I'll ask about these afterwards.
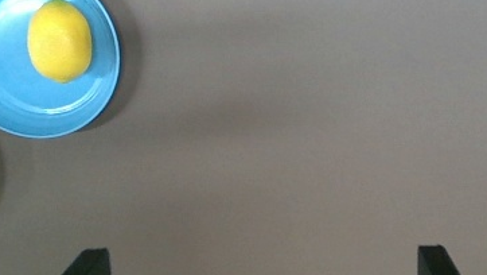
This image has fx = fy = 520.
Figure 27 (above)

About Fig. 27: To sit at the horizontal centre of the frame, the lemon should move right.
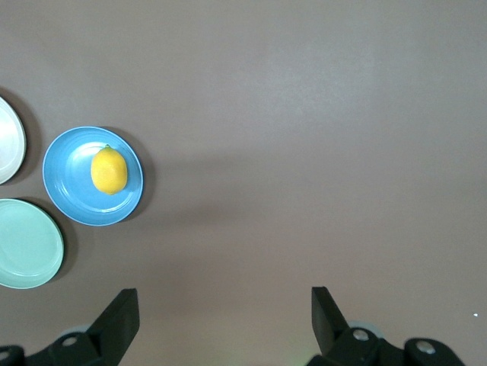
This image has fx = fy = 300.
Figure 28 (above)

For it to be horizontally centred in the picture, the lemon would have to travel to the right.
